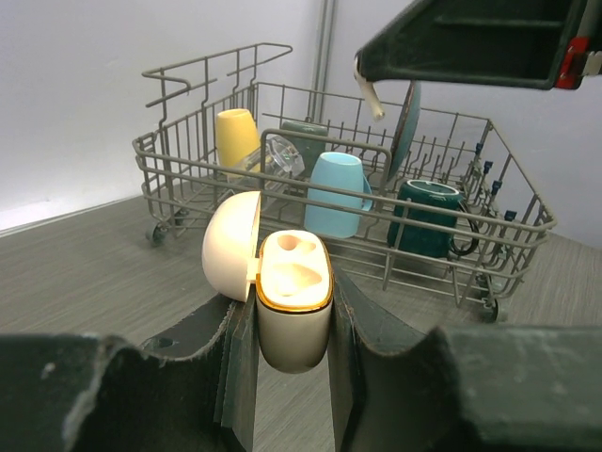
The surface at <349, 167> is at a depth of 48.4 cm.
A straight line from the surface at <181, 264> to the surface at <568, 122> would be 70.9 cm long.
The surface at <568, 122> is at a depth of 66.2 cm.
